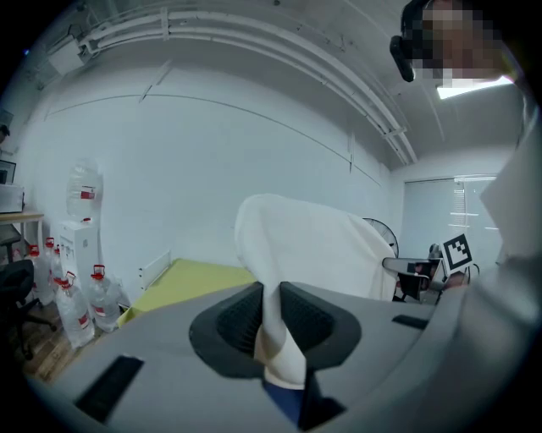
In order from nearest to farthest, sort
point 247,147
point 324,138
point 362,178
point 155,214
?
point 155,214
point 247,147
point 324,138
point 362,178

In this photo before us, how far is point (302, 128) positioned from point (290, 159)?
0.486 meters

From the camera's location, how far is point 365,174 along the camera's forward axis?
1728 mm

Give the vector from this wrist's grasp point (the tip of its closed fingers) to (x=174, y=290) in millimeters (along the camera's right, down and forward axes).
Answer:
(-519, 328, 409)

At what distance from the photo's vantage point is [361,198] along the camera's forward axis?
1684 millimetres

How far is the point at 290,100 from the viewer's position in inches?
49.91

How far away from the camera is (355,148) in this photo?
1.651 m

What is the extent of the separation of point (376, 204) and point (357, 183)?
25.05 inches

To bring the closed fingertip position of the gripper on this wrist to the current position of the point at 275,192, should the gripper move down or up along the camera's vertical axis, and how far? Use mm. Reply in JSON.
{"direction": "up", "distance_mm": 301}

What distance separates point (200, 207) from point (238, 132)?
80.2 cm

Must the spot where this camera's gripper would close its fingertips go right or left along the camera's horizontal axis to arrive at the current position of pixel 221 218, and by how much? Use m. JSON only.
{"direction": "left", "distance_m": 0.444}

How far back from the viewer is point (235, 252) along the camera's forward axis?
1106mm

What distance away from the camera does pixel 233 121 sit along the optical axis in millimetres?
1062

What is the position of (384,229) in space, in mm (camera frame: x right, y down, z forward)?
(1329, 141, 1228)

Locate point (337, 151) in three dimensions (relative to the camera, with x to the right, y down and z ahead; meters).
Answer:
(0.889, -0.896, 1.510)

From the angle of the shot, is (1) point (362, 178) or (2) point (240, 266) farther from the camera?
(1) point (362, 178)

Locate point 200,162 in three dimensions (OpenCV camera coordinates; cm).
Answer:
(-62.6, -48.3, 98.7)

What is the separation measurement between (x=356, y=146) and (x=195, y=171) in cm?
223.2

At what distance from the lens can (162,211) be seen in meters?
0.892

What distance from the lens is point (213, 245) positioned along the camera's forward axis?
1044mm

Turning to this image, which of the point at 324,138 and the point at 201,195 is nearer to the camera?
the point at 201,195

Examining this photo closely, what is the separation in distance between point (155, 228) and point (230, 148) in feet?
3.223

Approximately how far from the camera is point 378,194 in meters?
1.869

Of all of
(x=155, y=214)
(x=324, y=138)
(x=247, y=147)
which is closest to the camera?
(x=155, y=214)

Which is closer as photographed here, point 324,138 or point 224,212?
point 224,212

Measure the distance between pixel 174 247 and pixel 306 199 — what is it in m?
1.367

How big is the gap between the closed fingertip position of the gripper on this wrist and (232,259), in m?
1.102
